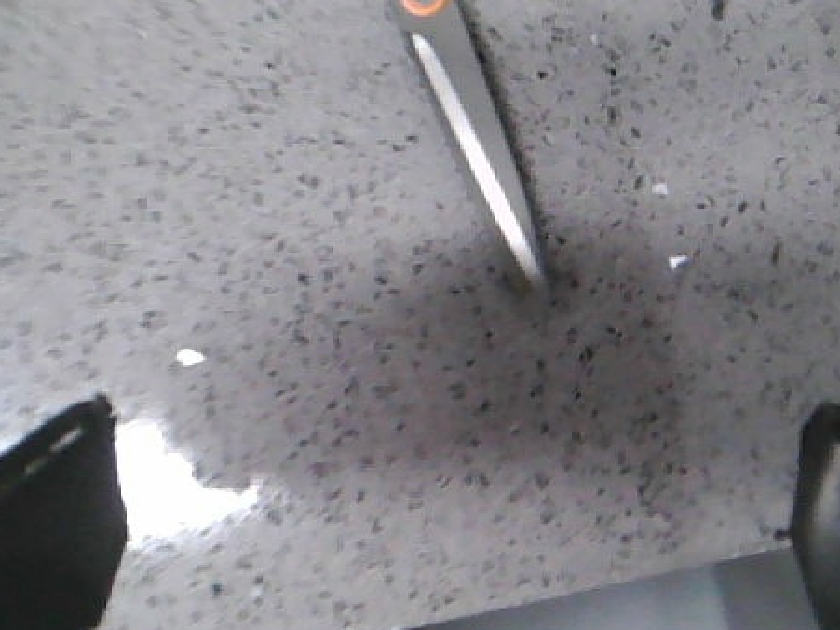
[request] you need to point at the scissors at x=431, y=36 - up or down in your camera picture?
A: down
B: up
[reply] B
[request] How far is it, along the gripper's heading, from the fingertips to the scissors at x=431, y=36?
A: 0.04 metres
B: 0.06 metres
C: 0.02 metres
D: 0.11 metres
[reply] D
